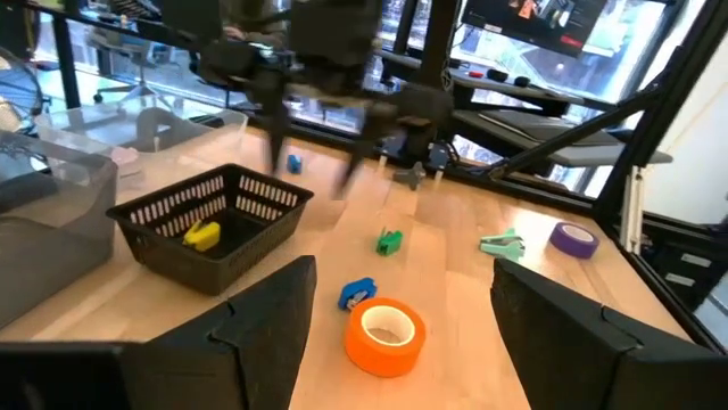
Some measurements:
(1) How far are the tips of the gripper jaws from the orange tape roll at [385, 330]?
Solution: 0.226m.
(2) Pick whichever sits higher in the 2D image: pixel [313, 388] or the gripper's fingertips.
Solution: The gripper's fingertips.
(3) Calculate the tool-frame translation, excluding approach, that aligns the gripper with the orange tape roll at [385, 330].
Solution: 0.004m to the right, 0.153m down.
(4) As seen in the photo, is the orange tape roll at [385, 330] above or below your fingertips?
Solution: Below.
